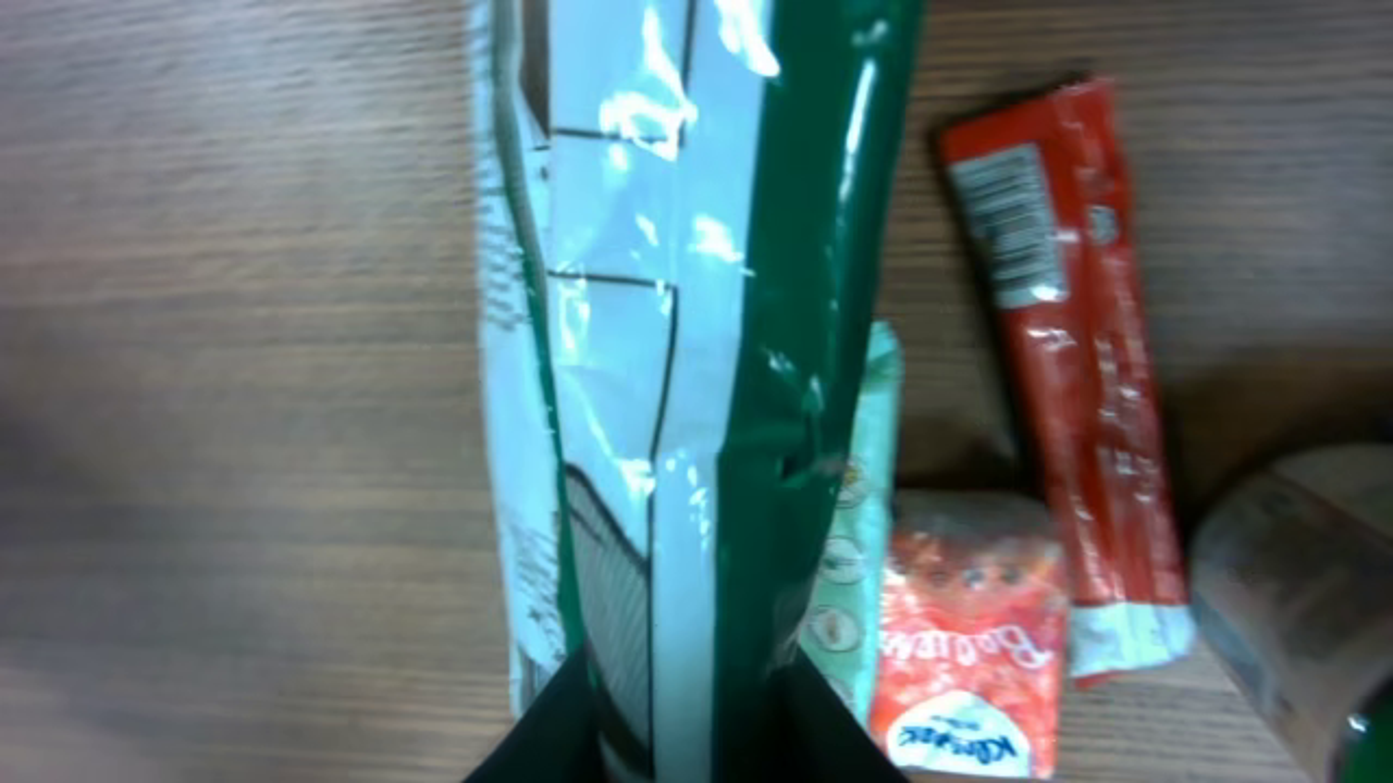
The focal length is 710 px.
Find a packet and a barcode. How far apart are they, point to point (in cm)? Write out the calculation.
Packet: pixel (719, 312), depth ~ 6.1 cm
Barcode: pixel (1004, 188), depth ~ 14.3 cm
Difference in the image plane ~ 7.1 cm
Depth difference = 14.3 - 6.1 = 8.2 cm
Straight-line distance = sqrt(difference in the image plane**2 + depth difference**2) = sqrt(7.1**2 + 8.2**2) = 10.8 cm
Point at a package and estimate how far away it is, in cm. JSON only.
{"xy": [1032, 155], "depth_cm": 14.1}
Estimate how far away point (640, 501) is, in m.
0.066
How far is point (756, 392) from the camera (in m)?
0.063
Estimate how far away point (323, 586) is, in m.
0.220
